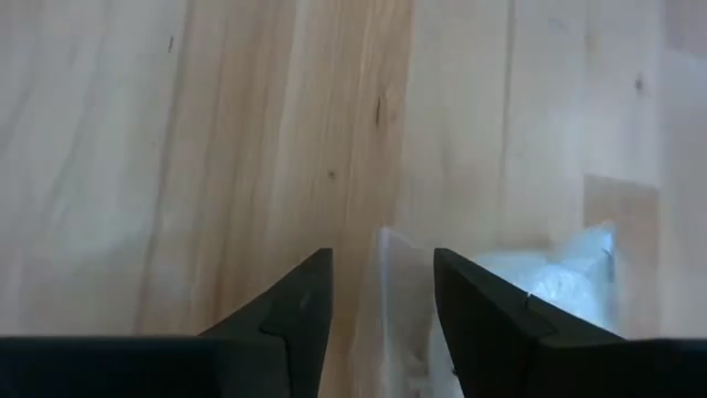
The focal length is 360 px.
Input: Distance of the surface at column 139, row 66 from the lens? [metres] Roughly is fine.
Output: approx. 0.11 metres
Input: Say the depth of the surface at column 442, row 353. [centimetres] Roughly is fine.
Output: approx. 12 centimetres
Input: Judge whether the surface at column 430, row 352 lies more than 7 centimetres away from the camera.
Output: yes
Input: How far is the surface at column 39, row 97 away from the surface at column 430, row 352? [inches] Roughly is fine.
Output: approx. 6 inches
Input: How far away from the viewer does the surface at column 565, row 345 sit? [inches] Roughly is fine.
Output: approx. 2 inches
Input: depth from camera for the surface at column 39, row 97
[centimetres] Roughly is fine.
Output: approx. 10 centimetres
